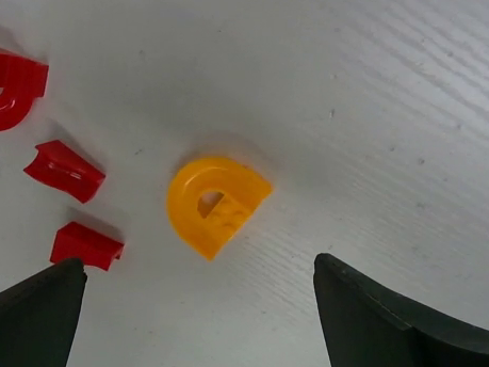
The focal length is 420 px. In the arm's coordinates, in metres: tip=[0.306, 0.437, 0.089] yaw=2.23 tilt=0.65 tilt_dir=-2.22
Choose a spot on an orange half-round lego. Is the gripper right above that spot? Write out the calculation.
Orange half-round lego: at (216, 205)
Spot straight below the gripper: (225, 221)
Gap right in the picture ~ -0.004 m
Gap up in the picture ~ 0.008 m
Picture right, in the arm's axes = (cos(yaw), sin(yaw)) = (cos(2.23), sin(2.23)) = (-0.612, 0.790)
Picture up, in the arm's axes = (-sin(yaw), cos(yaw)) = (-0.790, -0.612)
Move = gap right * picture right + gap up * picture up = -0.004 * (-0.612, 0.790) + 0.008 * (-0.790, -0.612) = (-0.004, -0.008) m
New position = tip + move = (0.306, 0.437) + (-0.004, -0.008) = (0.302, 0.429) m
Distance to move = sqrt((-0.004)**2 + (-0.008)**2) = 0.009 m
Lined up (within 0.02 m)? 0.009 < 0.02, so yes
